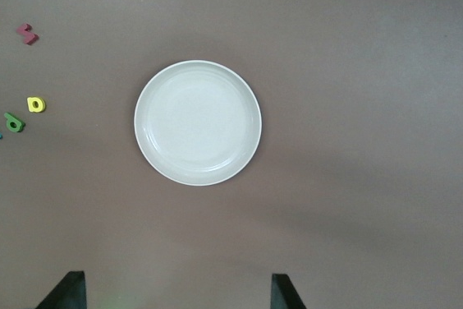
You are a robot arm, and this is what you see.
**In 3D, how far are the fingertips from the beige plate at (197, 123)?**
0.371 m.

